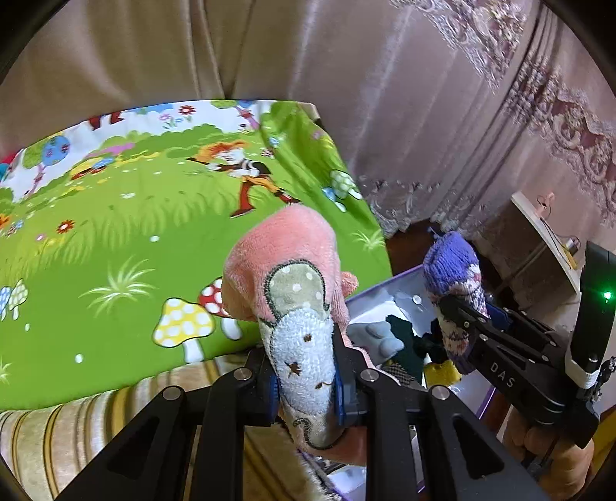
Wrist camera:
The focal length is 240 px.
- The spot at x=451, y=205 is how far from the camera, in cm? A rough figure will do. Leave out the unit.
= 139
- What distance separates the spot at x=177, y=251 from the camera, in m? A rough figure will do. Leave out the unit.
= 0.26
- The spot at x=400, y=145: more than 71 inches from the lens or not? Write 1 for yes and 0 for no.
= 0
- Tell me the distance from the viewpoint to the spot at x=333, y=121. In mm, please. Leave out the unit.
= 603
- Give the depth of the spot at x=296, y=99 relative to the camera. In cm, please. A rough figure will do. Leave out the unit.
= 55
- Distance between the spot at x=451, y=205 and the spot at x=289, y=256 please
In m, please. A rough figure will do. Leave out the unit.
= 1.72
